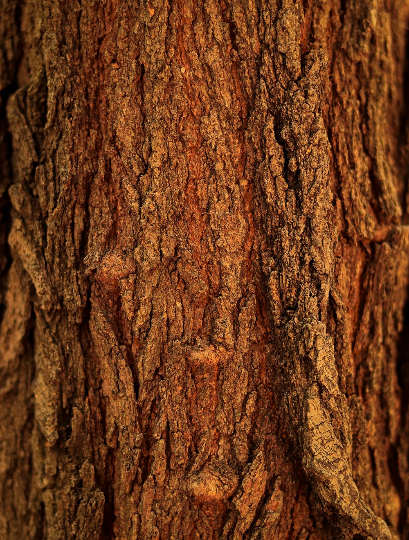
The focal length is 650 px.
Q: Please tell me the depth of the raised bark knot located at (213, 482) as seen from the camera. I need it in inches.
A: 22 inches
